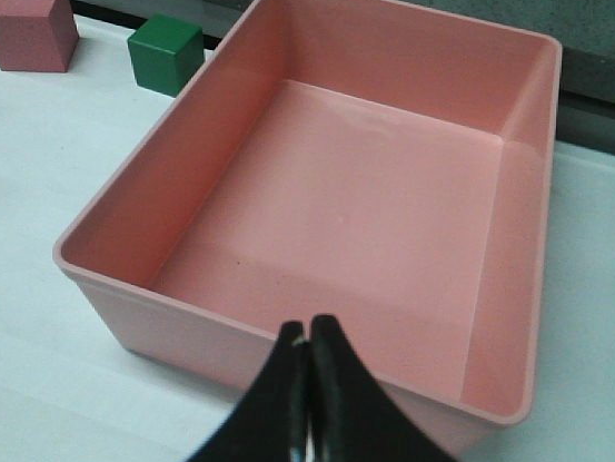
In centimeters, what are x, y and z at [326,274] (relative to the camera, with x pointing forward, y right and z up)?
(39.8, 1.4, -3.1)

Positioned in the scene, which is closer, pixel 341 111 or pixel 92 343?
pixel 92 343

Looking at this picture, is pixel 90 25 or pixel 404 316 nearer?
pixel 404 316

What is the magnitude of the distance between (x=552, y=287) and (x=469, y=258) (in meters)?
0.063

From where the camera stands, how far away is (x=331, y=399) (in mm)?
83

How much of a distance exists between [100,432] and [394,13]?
1.225 ft

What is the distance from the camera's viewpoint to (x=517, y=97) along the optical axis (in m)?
0.468

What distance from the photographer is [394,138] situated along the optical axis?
0.492 meters

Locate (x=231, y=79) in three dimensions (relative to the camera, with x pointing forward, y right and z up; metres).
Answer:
(0.420, -0.059, 0.117)

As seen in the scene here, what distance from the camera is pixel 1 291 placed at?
37.6cm

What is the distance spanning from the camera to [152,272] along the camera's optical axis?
383 millimetres

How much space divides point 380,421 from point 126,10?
0.583 m

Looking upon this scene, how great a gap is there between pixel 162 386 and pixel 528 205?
0.256 meters

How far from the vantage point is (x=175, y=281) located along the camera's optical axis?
0.385 m

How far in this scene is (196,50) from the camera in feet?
1.648

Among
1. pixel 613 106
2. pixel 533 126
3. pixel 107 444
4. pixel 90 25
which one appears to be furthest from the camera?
pixel 90 25

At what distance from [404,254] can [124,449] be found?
227 mm

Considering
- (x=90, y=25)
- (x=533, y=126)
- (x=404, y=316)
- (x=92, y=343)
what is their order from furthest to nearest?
(x=90, y=25)
(x=533, y=126)
(x=404, y=316)
(x=92, y=343)

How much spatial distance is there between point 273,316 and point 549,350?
190 millimetres

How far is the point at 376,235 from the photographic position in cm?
42.3

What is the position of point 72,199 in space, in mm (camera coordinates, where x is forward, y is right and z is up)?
(428, -183, 24)

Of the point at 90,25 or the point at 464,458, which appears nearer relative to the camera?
the point at 464,458

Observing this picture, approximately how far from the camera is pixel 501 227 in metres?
0.399
